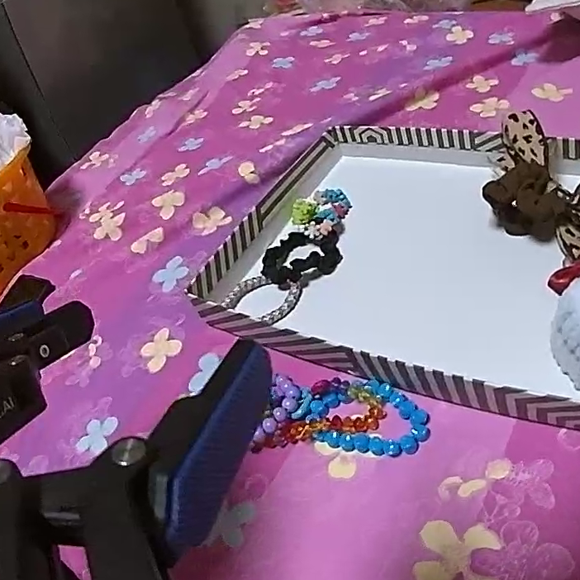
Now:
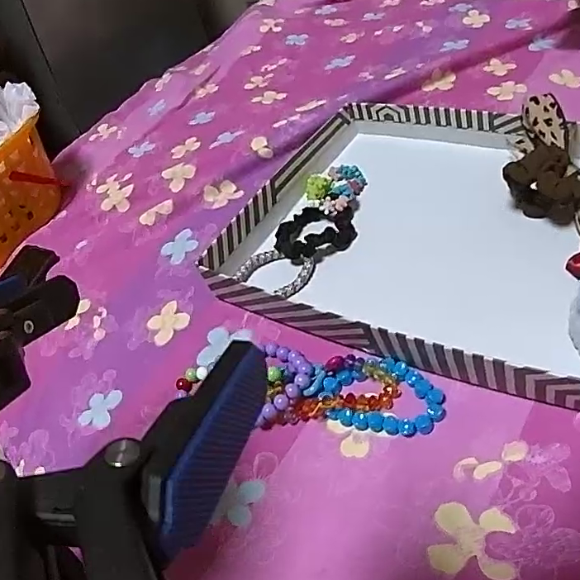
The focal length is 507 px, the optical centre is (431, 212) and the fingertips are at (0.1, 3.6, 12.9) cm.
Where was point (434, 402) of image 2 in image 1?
[418, 422]
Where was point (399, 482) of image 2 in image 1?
[385, 502]
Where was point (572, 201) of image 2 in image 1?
[553, 217]
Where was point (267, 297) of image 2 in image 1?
[254, 323]
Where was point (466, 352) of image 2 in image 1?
[446, 373]
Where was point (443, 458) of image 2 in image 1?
[428, 478]
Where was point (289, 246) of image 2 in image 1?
[276, 272]
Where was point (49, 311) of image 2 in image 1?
[64, 336]
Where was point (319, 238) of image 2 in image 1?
[304, 263]
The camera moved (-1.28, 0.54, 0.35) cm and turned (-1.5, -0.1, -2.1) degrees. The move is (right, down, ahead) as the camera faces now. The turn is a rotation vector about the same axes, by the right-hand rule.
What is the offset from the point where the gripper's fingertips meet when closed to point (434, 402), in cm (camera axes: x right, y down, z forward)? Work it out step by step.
In image 1: (418, 422)
Lens distortion: too large to triangulate
Depth: about 26.9 cm
Right of the camera: about 0.2 cm
Down from the camera: about 10.6 cm
Offset = (right, down, depth) - fingertips = (0.2, 10.6, 26.9) - (0.1, 3.6, 12.9) = (0.1, 7.0, 14.0) cm
Is that point where the fingertips would close? no
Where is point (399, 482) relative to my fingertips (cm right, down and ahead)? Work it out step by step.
In image 1: (385, 502)
Lens distortion: too large to triangulate
Depth: about 23.9 cm
Right of the camera: about -1.7 cm
Down from the camera: about 14.2 cm
Offset = (right, down, depth) - fingertips = (-1.7, 14.2, 23.9) - (0.1, 3.6, 12.9) = (-1.8, 10.6, 11.0) cm
Is that point where the fingertips would close? no
